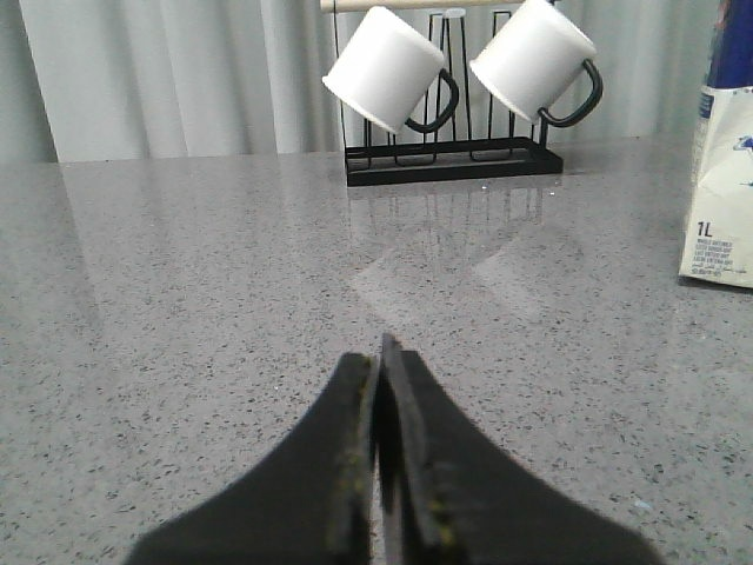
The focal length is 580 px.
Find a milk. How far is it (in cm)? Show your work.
Location: (720, 177)
Edge pixels: (715, 31), (715, 283)
Size in pixels = 283 − 31 = 252 px
Actual size ≈ 13.8 cm
Distance from the camera = focal length × actual size / size in pixels = 580 × 13.8 / 252 = 31.8 cm
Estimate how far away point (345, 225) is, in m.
0.486
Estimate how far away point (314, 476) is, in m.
0.071
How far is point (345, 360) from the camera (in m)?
0.114
